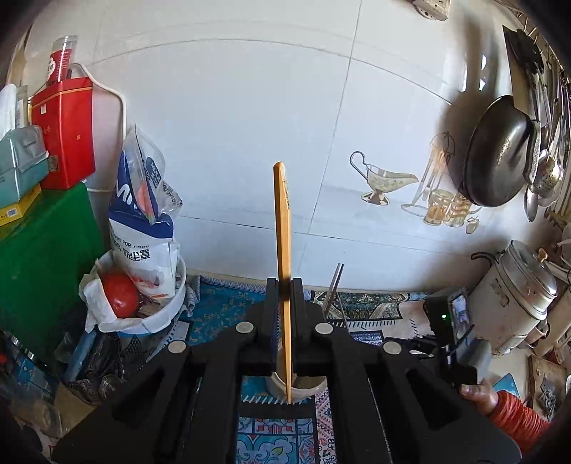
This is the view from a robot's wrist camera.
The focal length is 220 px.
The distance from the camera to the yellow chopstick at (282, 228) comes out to 4 inches.
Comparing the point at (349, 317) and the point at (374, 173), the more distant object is the point at (349, 317).
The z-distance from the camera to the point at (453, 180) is 13 inches.
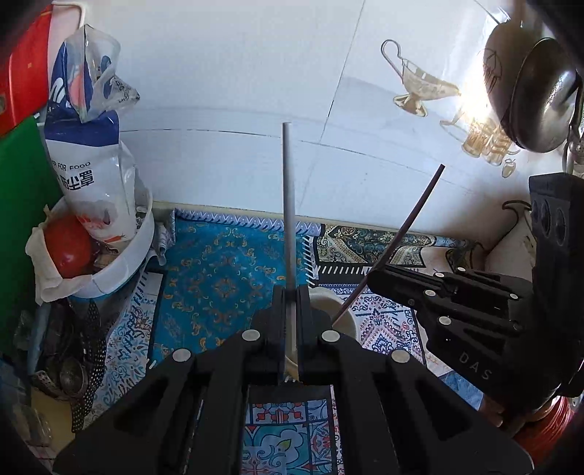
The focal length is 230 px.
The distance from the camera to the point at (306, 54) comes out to 7 inches.
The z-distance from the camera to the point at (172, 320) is 10 inches.
